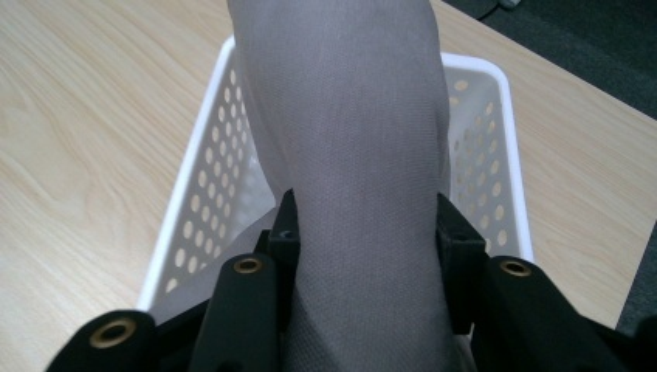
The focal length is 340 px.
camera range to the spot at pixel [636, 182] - 10.4 inches.
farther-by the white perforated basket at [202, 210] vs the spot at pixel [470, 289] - 4.1 inches.
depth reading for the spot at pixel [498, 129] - 7.5 inches.
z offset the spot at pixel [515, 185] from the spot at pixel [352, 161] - 3.4 inches.
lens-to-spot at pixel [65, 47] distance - 11.2 inches.
